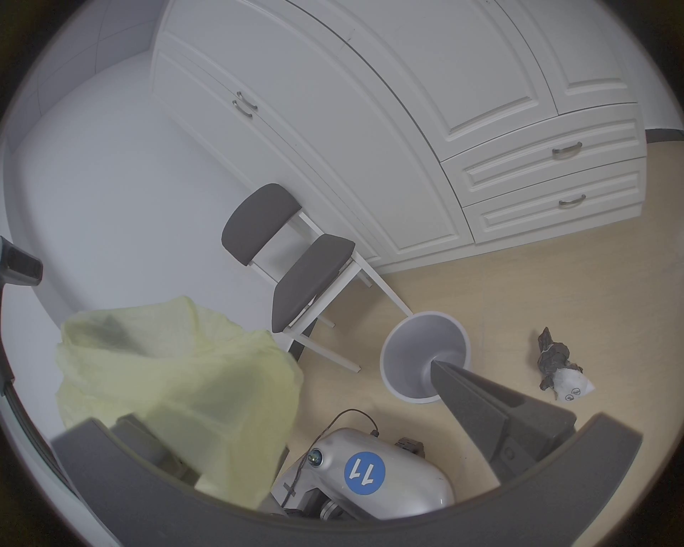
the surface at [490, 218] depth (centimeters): 53.8
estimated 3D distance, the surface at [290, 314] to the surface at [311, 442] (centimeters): 63.4
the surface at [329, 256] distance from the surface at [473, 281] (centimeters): 57.4
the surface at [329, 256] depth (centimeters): 60.5
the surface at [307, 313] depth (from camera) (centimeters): 57.5
